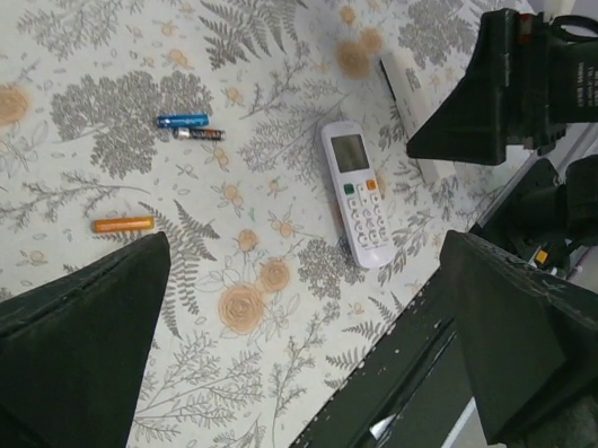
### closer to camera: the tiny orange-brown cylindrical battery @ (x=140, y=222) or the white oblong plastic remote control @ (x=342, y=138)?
The tiny orange-brown cylindrical battery is nearer.

